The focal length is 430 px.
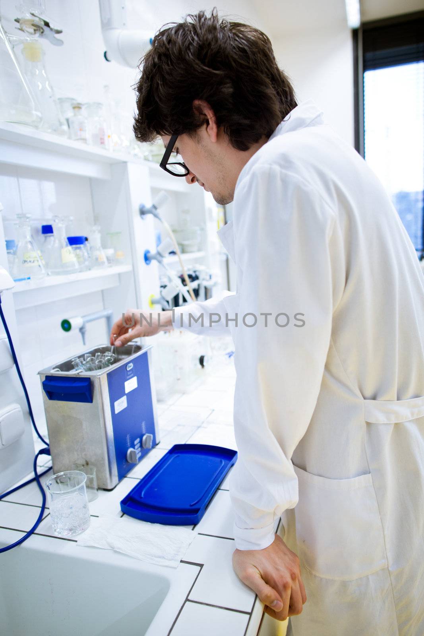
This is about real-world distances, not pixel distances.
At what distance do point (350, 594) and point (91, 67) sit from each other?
72.5 inches

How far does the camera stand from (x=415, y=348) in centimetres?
74

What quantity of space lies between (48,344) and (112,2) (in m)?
1.18

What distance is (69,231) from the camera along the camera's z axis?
1537 mm

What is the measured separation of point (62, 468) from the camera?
3.62ft

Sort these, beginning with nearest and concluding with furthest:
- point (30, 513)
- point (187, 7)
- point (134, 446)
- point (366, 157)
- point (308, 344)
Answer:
point (308, 344) < point (30, 513) < point (134, 446) < point (187, 7) < point (366, 157)

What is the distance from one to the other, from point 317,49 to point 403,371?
3395mm

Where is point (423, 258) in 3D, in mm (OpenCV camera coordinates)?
(1616, -455, 3268)

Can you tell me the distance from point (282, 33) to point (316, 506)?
3.67 metres

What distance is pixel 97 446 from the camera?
3.47 feet

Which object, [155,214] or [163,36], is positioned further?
[155,214]

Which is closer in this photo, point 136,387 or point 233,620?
point 233,620

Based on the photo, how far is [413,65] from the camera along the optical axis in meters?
3.25

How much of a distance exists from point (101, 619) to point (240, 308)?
28.3 inches

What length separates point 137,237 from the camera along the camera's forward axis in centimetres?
172

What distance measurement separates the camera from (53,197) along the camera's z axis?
4.87 ft

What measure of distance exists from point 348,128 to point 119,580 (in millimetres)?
3432

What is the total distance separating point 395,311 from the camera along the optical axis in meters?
0.71

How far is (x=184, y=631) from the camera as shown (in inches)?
25.6

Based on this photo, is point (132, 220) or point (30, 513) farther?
point (132, 220)

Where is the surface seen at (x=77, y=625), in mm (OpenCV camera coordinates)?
(-284, 649, 899)

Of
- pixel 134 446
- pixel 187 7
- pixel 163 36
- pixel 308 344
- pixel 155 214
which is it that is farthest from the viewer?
pixel 187 7

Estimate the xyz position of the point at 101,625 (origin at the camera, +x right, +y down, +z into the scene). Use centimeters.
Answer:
(-23, 64, 88)
